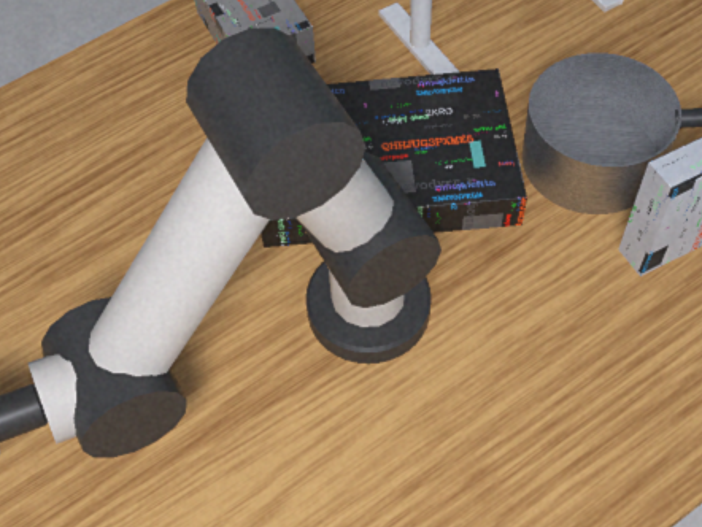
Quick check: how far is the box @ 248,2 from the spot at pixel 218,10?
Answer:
It's about 4 centimeters.
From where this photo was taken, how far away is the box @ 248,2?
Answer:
Maybe 132 centimeters.
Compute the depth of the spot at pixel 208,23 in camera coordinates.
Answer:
Roughly 136 centimeters from the viewpoint.
